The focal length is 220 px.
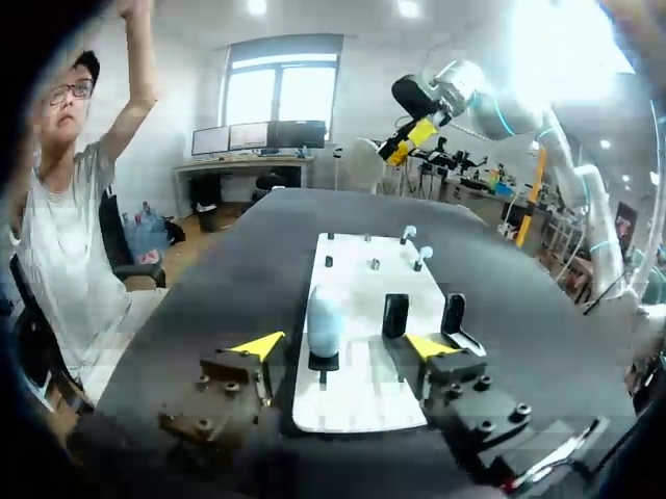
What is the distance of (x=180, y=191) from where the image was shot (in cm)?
211.5

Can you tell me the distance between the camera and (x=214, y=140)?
203.8 cm

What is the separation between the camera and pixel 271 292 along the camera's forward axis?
0.23 meters

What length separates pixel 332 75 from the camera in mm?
2063

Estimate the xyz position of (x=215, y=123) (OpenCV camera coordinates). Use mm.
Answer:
(-1691, -1751, 2174)

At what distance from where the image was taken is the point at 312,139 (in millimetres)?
2127

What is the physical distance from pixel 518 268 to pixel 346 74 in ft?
9.26

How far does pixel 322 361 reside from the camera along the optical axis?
0.13m

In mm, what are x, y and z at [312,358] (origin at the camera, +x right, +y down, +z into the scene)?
(-20, 69, 133)

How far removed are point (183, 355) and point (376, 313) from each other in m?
0.19

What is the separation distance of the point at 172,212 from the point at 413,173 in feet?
9.67

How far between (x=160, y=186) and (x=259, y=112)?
5.097ft

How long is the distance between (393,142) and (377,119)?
245.9 centimetres

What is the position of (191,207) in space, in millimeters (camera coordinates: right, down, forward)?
(-2035, -633, 2403)

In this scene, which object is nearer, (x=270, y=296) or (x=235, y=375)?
(x=235, y=375)

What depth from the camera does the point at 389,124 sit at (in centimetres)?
230.5

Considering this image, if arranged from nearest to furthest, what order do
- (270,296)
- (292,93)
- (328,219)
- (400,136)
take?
1. (270,296)
2. (400,136)
3. (328,219)
4. (292,93)

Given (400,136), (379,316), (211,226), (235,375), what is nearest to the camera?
(235,375)

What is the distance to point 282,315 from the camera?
204 mm

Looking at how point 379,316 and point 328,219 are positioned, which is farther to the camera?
point 328,219

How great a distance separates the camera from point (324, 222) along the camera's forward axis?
1.405 feet

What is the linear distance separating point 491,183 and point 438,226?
1446 mm

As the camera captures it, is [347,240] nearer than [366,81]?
Yes
